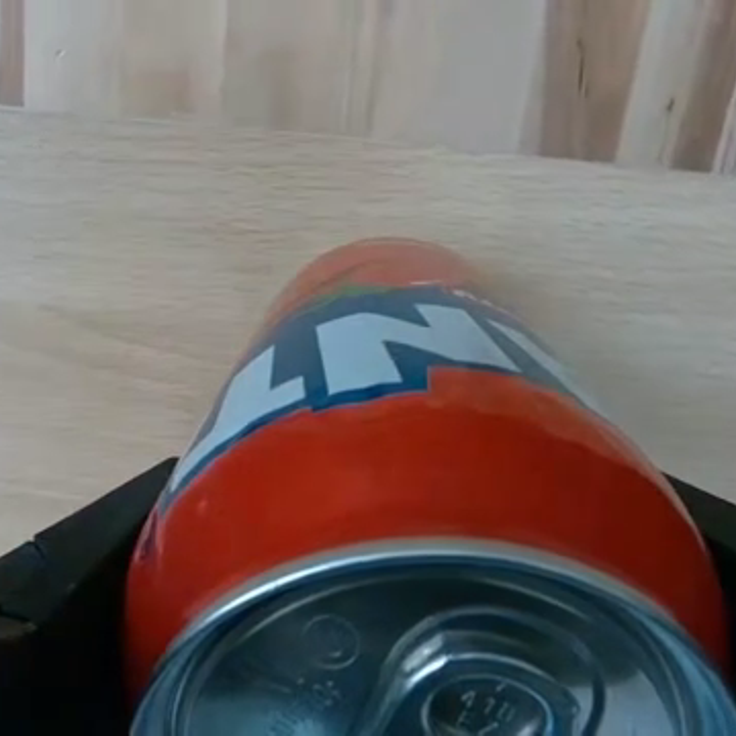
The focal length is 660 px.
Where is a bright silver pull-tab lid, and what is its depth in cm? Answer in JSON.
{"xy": [418, 640], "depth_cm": 5.9}
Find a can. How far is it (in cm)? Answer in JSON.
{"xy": [422, 569], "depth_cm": 5.4}
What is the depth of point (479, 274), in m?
0.164
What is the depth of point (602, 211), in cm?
16.1
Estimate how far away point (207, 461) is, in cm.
6.8
